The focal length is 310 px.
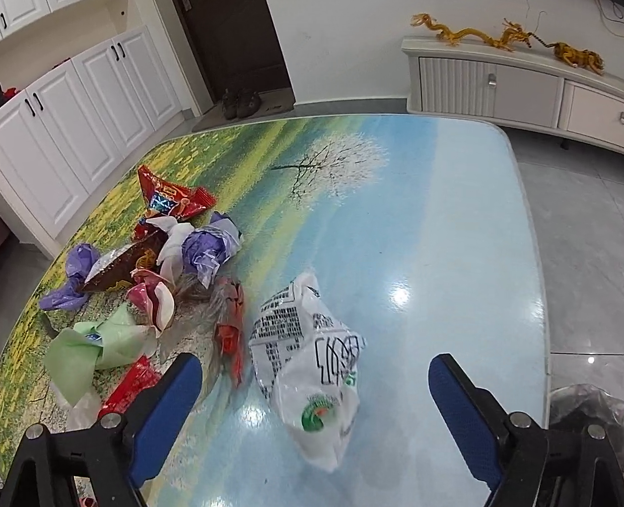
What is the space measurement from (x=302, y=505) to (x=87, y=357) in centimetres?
17.1

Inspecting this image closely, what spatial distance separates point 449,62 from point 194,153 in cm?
95.2

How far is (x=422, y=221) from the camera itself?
22.4cm

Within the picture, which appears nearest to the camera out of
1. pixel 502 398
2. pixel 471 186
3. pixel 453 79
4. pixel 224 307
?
pixel 502 398

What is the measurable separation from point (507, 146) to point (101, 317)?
1.486 ft

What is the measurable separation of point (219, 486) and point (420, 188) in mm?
265

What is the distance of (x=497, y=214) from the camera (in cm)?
21.1

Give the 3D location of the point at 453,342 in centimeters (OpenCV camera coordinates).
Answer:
(8.2, 5.0, 15.6)

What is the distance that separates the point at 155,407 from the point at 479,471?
0.305 ft

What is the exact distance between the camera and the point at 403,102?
129.7 centimetres

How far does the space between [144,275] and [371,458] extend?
0.201m

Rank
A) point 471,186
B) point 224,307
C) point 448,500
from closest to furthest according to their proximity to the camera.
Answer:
point 448,500 → point 224,307 → point 471,186

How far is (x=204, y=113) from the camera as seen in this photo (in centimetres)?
214.2

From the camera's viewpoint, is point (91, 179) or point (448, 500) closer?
point (448, 500)

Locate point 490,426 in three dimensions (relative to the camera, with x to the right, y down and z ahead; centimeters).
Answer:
(4.7, 4.4, 6.0)

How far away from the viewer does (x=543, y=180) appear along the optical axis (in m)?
0.869

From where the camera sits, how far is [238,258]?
0.793ft

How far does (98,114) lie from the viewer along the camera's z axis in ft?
4.636

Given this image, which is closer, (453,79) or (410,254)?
(410,254)

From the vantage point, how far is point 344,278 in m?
0.205

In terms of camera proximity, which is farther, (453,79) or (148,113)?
(148,113)

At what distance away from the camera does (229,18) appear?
5.419 feet

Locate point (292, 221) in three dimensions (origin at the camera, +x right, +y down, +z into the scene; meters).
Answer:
(-0.017, -0.026, 0.255)
